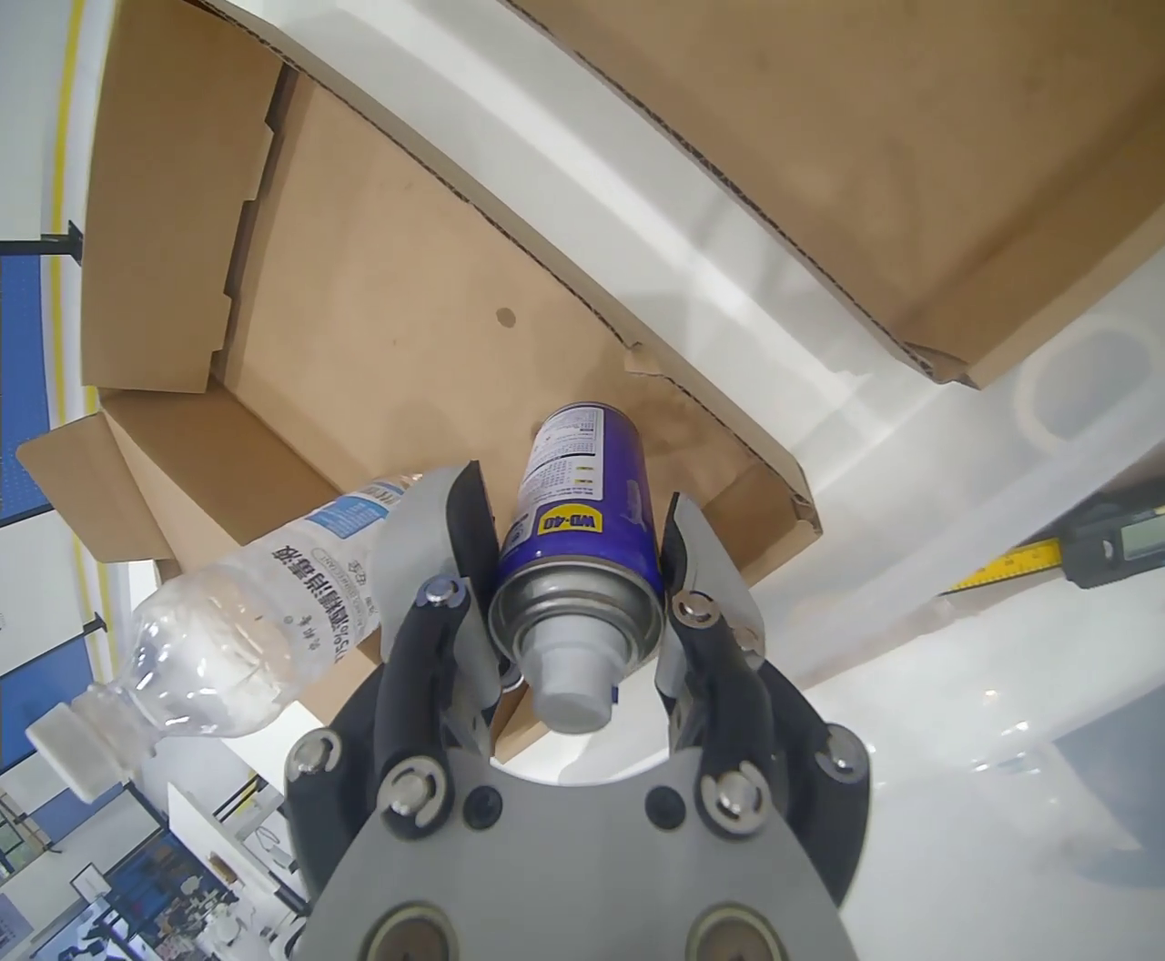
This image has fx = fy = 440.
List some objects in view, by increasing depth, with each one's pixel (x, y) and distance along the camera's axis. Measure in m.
- clear plastic bottle: [220, 649], 0.142 m
- yellow measuring tape: [1035, 557], 0.156 m
- brown cardboard box: [291, 301], 0.239 m

